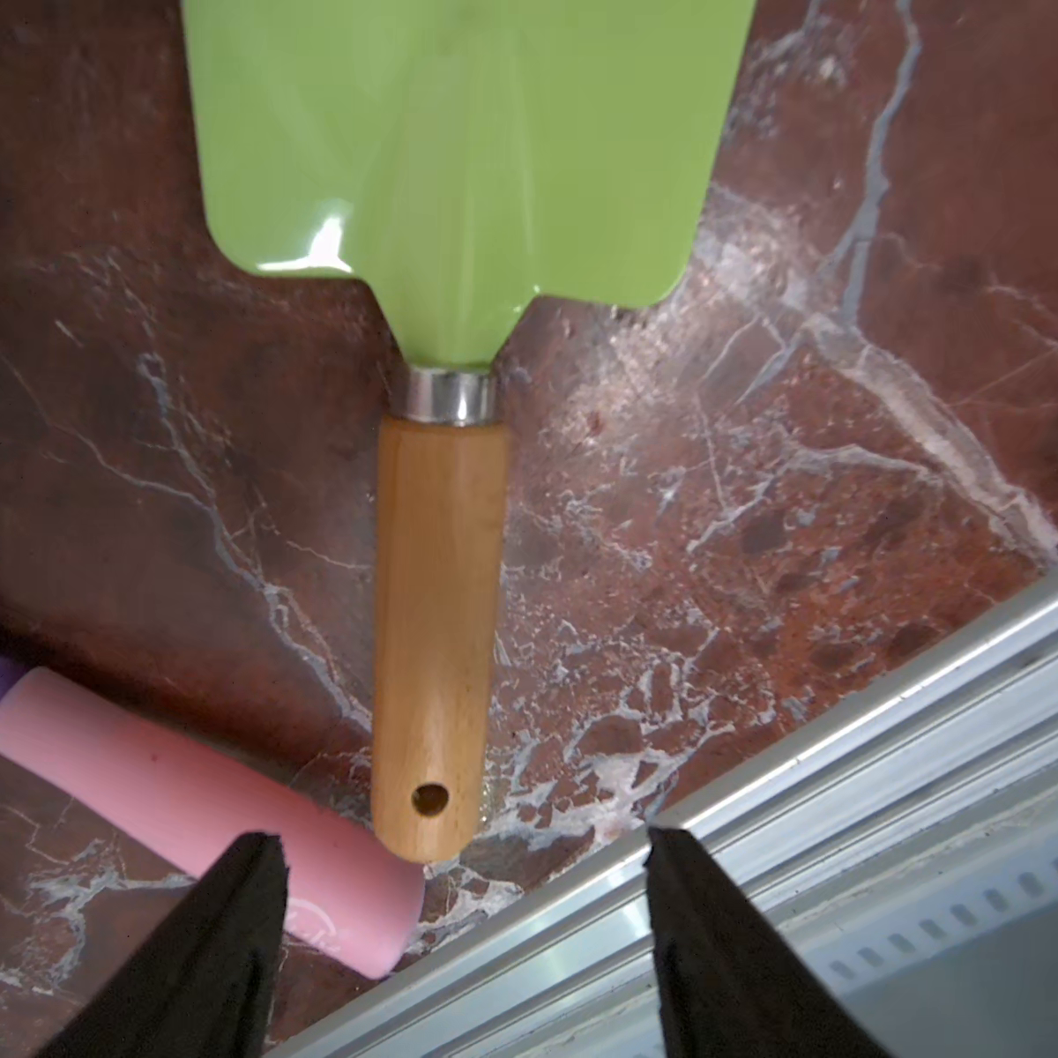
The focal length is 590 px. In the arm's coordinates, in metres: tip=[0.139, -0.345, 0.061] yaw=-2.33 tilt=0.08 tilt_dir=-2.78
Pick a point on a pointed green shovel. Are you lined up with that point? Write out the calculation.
Pointed green shovel: pixel (468, 152)
Where the gripper would land: (455, 772)
Error right in the image ≈ 0.005 m
Error up in the image ≈ 0.093 m
Image right, in the arm's axes = (cos(yaw), sin(yaw)) = (cos(-2.33), sin(-2.33)) = (-0.688, -0.725)
Image up, in the arm's axes = (-sin(yaw), cos(yaw)) = (0.725, -0.688)
Move = error right · image right + error up · image up = 0.005 · (-0.688, -0.725) + 0.093 · (0.725, -0.688) = (0.064, -0.068) m
Goal = tip + move = (0.139, -0.345) + (0.064, -0.068) = (0.203, -0.413) m
Distance to move = √(0.064² + (-0.068)²) = 0.093 m
Lined up (within 0.02 m)? 0.093 ≥ 0.02, so no
